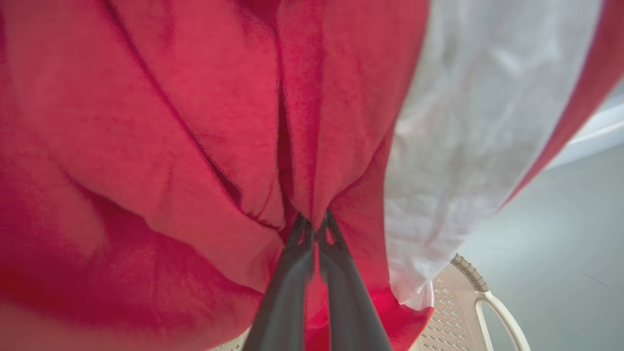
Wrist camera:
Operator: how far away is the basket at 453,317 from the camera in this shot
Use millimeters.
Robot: Approx. 223 millimeters
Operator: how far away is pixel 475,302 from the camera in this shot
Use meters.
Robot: Approx. 0.199 meters
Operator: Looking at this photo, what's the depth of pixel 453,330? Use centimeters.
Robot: Approx. 22.4 centimeters
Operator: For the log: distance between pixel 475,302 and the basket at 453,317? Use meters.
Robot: Approx. 0.035 meters
